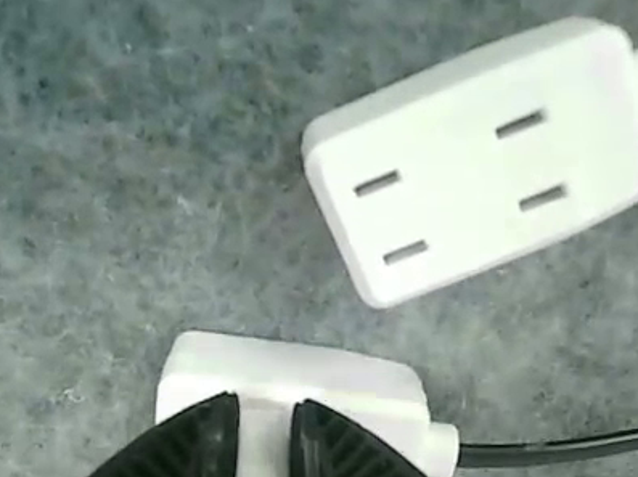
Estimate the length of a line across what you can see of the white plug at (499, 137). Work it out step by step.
Real size ≈ 3.1 cm
Edges: (465, 55), (544, 246)
Apparent size = √((544 − 465)² + (246 − 55)²) = 207 px
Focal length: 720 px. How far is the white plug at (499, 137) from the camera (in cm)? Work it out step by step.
Distance from the camera = focal length × real size ÷ apparent size = 720 × 3.1 ÷ 207 = 10.8 cm
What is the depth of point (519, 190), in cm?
10.7
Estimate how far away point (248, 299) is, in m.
0.133
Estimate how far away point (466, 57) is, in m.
0.111
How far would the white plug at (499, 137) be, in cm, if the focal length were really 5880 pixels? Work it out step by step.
Distance from the camera = focal length × real size ÷ apparent size = 5880 × 3.1 ÷ 207 = 88.1 cm
